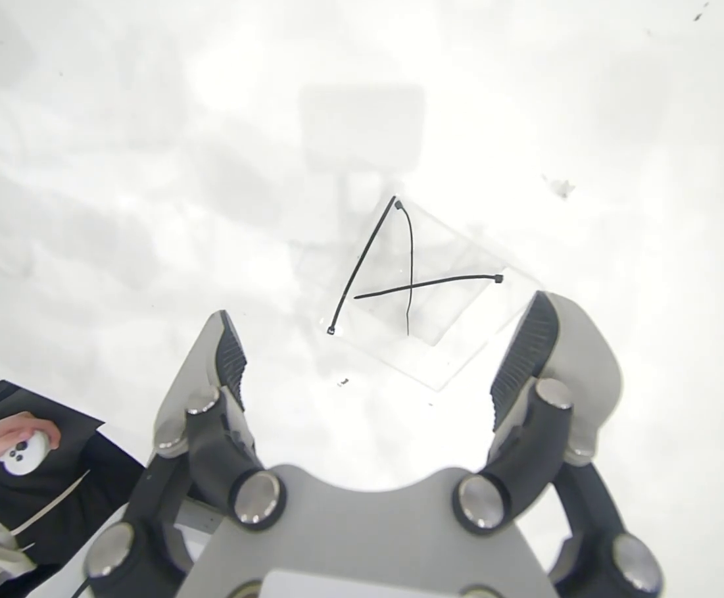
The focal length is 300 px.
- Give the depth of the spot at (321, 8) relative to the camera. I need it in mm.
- 138mm.
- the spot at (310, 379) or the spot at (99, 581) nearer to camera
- The spot at (99, 581).
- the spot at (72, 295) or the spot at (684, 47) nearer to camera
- The spot at (684, 47).
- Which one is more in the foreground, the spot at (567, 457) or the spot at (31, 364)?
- The spot at (567, 457).
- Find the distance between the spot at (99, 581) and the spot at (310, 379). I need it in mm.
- 199mm.
